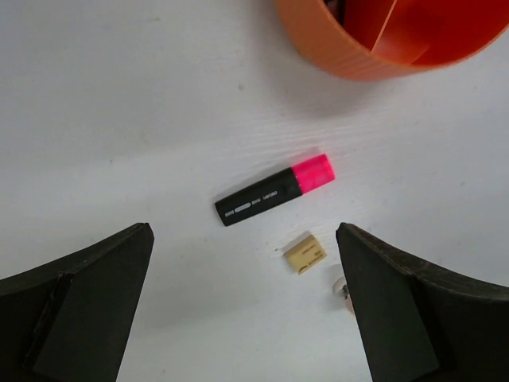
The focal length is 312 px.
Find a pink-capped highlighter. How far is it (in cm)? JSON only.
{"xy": [274, 189], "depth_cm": 26.2}
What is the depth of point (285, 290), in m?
0.302
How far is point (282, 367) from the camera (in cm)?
32.3
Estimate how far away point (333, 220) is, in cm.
29.3
